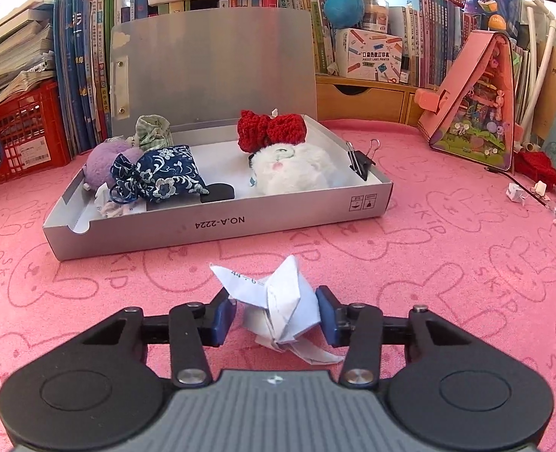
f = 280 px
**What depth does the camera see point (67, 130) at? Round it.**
Maybe 0.34 metres.

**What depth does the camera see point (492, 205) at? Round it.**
Maybe 0.29 metres.

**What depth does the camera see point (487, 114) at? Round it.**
Maybe 0.37 metres.

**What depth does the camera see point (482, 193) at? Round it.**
Maybe 0.32 metres.

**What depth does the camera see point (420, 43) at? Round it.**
Maybe 0.44 metres.

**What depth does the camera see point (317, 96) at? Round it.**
Maybe 0.45 metres.

